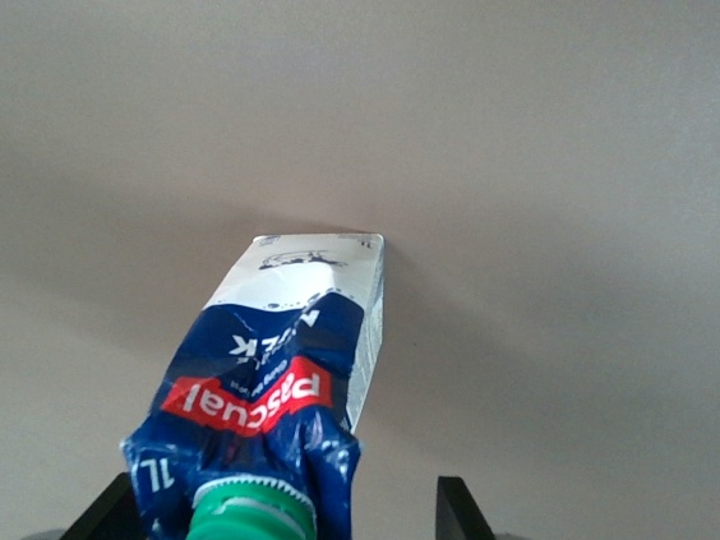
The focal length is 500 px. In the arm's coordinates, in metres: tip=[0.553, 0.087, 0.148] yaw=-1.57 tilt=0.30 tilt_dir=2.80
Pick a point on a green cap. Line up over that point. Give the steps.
Green cap: pixel (253, 532)
Where the gripper would land: (332, 310)
Offset right in the picture ~ -0.002 m
Offset up in the picture ~ 0.031 m, ignoring height (the point only appears below the landing spot because of the viewpoint)
Picture right, in the arm's axes = (cos(yaw), sin(yaw)) = (cos(-1.57), sin(-1.57)) = (0.001, -1.000)
Picture up, in the arm's axes = (-sin(yaw), cos(yaw)) = (1.000, 0.001)
Move = offset right * picture right + offset up * picture up = -0.002 * (0.001, -1.000) + 0.031 * (1.000, 0.001) = (0.031, 0.002) m
Target = tip + move = (0.553, 0.087) + (0.031, 0.002) = (0.584, 0.089) m
Distance to move = sqrt(0.031**2 + 0.002**2) = 0.031 m
Lined up to begin with (within 0.02 m)? 0.031 >= 0.02, so no
